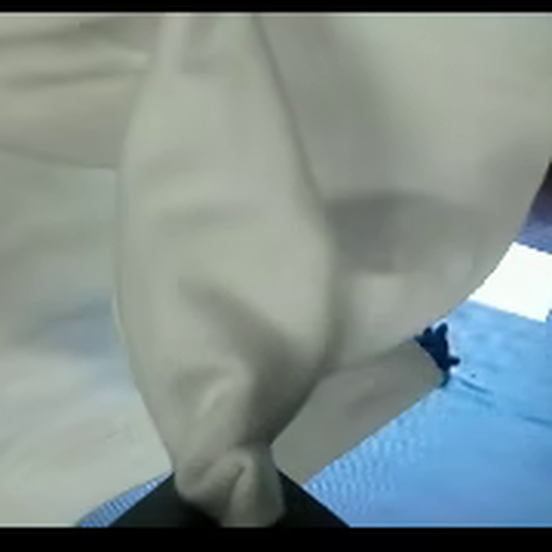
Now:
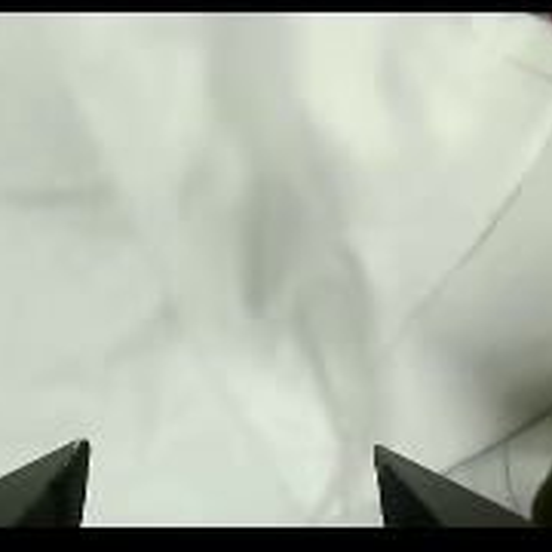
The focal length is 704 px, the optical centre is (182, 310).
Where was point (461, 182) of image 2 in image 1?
out of view
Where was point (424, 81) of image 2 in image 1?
out of view
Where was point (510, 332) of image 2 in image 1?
out of view
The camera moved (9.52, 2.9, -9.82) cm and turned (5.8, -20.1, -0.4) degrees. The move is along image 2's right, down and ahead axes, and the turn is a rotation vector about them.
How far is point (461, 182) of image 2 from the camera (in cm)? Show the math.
In image 1: out of view, so can't triangulate
Estimated depth: about 24.9 cm
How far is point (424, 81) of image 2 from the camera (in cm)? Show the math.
In image 1: out of view, so can't triangulate
Estimated depth: about 24.3 cm
